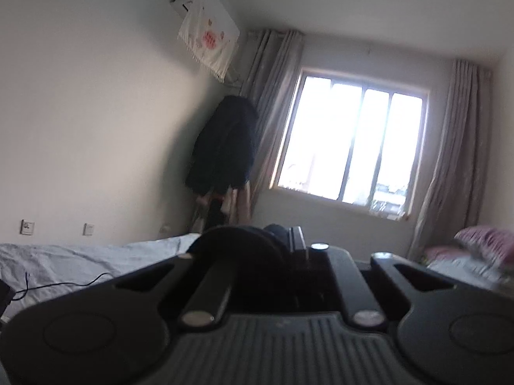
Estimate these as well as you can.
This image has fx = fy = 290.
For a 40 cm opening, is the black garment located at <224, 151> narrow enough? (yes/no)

No.

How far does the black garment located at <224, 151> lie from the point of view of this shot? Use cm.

Somewhere near 249.7 cm.

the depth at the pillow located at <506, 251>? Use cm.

It's about 87.2 cm away.

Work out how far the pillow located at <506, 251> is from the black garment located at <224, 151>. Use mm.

That's roughly 2188 mm.

